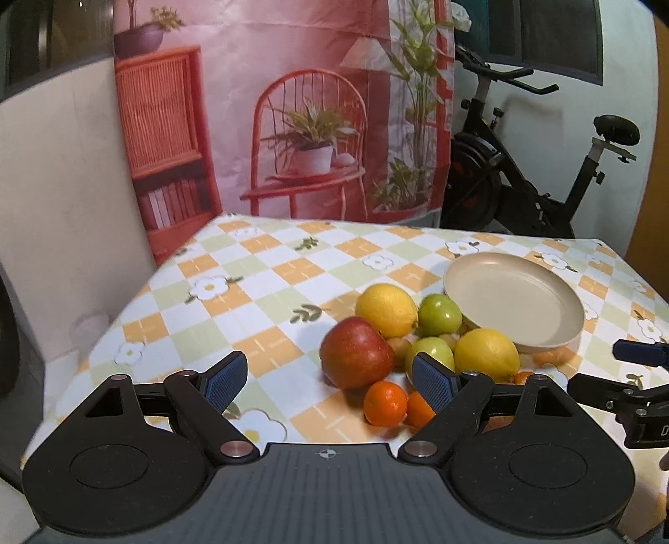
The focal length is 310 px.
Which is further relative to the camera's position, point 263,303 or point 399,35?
point 399,35

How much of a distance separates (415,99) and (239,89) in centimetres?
69.5

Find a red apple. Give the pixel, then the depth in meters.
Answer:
(358, 352), 0.238 meters

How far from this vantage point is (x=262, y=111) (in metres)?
0.745

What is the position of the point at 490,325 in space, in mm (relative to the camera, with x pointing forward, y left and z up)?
(324, -186, -49)

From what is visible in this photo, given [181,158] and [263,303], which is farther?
[181,158]

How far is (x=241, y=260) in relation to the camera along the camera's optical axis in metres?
0.465

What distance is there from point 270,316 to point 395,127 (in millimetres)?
969

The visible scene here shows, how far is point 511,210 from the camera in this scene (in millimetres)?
1231

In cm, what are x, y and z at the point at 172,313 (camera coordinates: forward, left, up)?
(35.8, 19.6, -3.9)

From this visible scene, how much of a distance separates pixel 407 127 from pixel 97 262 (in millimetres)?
1249

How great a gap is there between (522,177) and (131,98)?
4.647 feet

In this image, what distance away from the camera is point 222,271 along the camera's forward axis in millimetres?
437

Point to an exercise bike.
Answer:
(523,180)

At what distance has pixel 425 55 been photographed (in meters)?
0.940

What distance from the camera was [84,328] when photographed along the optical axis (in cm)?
93.0

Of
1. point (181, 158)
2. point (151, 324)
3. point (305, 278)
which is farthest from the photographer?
point (181, 158)

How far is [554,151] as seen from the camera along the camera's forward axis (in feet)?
3.652

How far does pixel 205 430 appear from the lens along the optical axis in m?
0.066
